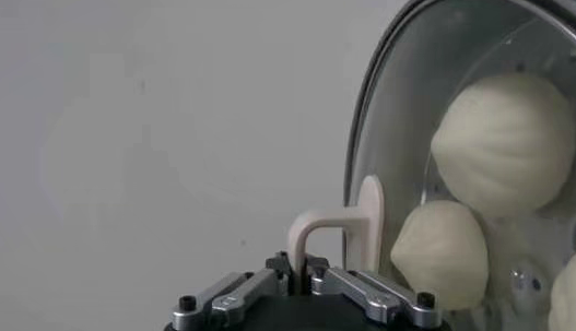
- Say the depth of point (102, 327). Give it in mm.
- 522 mm.
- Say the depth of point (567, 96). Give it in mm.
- 184 mm.
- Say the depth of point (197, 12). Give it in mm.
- 486 mm.
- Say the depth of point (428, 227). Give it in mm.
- 253 mm.
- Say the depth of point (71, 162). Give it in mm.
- 490 mm.
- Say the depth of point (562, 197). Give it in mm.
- 186 mm.
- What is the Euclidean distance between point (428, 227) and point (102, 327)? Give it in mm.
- 506 mm.
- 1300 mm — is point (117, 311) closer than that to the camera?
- Yes.
